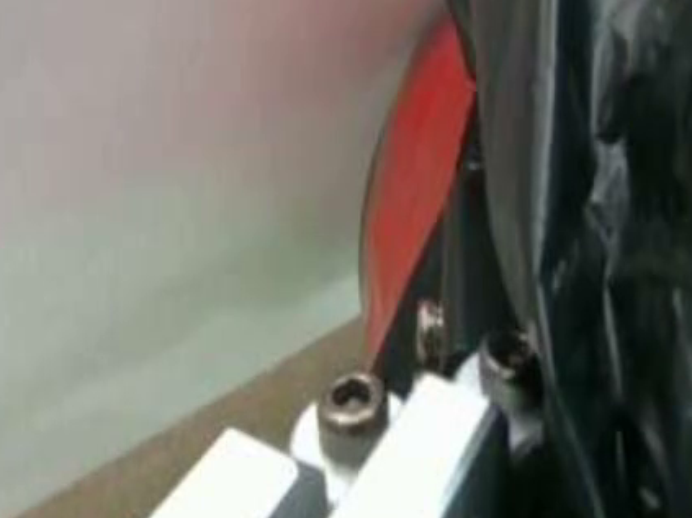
### Point 561,353 closer than 40 millimetres to the lens? Yes or no?
No

### Point 539,252 closer than 200 millimetres to the lens? Yes or no?
Yes

### Point 563,355 closer than 100 millimetres to the lens? Yes or no?
Yes

### Point 663,183 closer than 200 millimetres to the lens? Yes or no?
Yes

